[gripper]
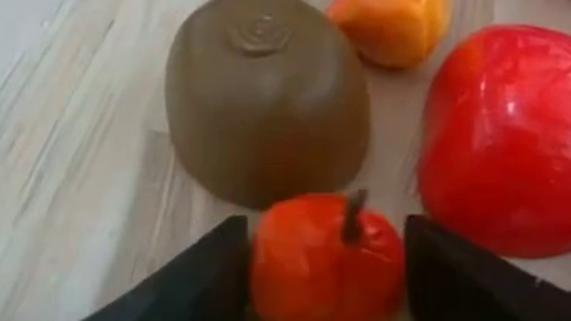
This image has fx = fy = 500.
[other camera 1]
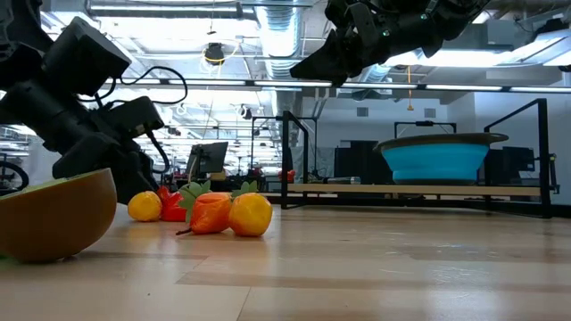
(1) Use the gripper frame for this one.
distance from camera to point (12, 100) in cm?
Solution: 13.2
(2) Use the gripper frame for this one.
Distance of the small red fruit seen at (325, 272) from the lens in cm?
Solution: 9.0
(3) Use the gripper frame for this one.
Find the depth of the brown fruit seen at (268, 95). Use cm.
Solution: 9.7
